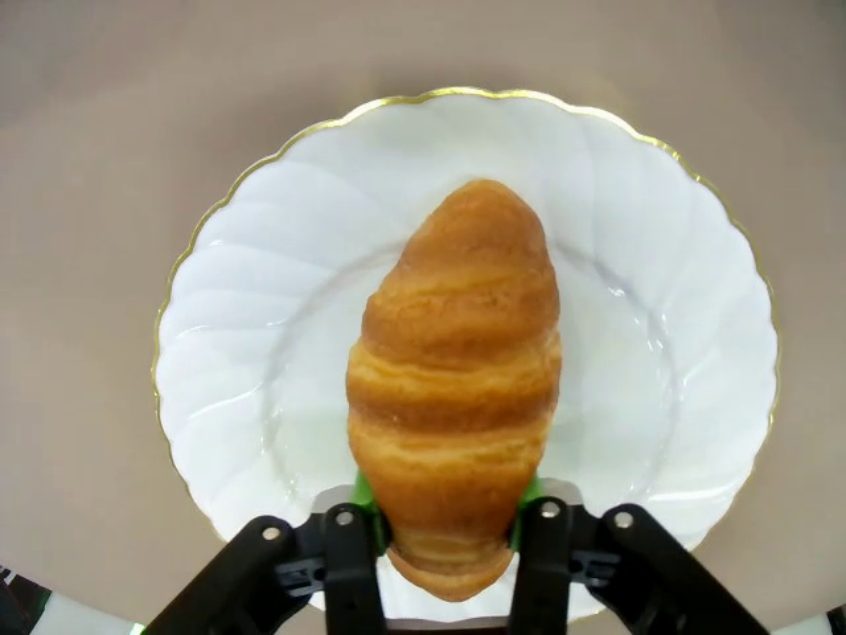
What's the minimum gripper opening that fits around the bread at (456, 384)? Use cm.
5.3 centimetres

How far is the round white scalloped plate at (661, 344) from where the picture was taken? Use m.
0.136 metres

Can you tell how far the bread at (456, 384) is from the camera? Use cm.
10.7 centimetres

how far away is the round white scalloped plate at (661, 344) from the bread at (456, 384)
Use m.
0.073 metres

